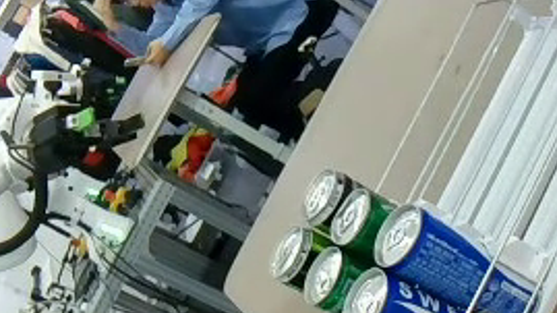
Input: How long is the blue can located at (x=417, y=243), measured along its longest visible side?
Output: It measures roughly 13.7 cm.
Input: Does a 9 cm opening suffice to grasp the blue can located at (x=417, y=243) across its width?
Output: yes
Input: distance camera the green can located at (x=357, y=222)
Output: Depth: 61.3 cm.
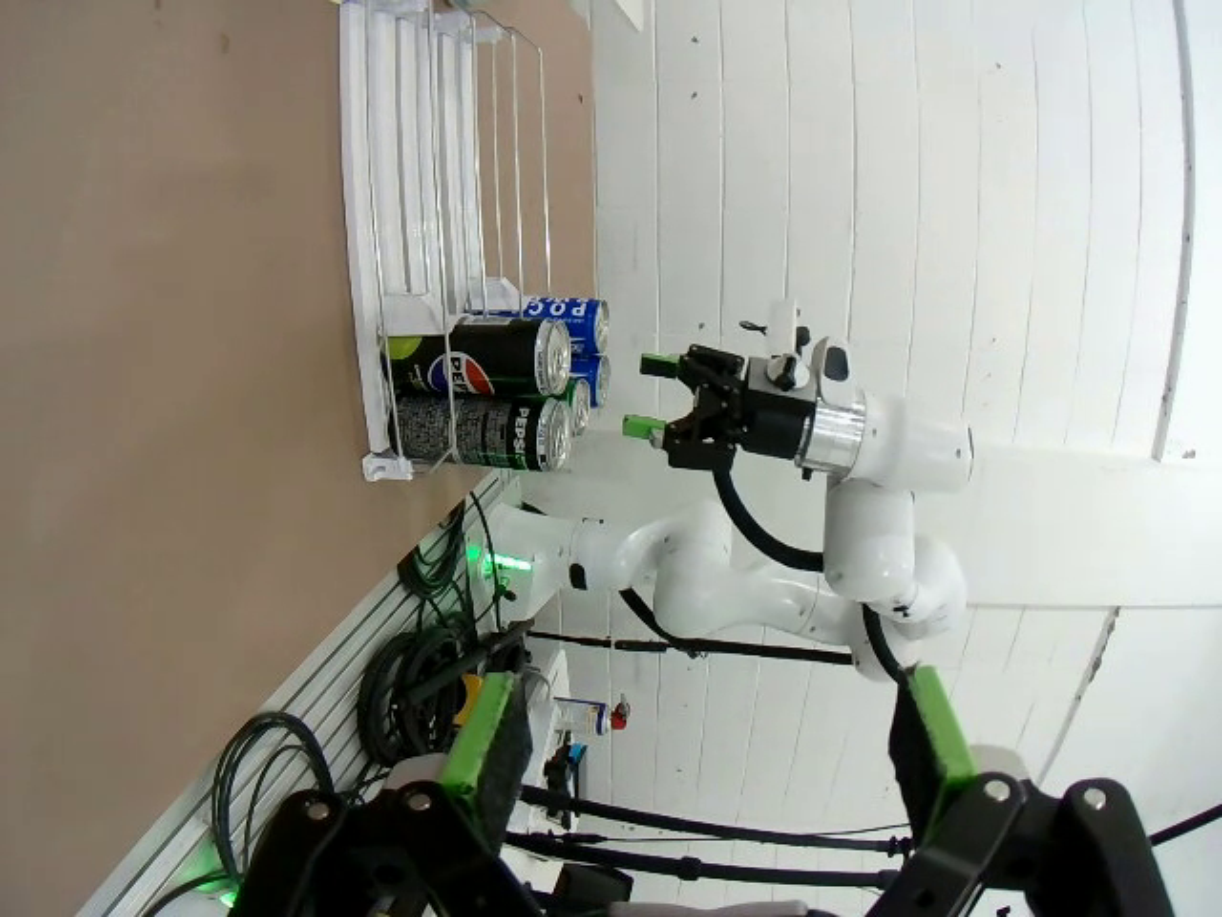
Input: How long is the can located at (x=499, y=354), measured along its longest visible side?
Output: It measures roughly 13.4 cm.
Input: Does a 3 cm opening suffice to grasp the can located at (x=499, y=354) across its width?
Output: no
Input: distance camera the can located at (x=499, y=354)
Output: Depth: 47.3 cm.
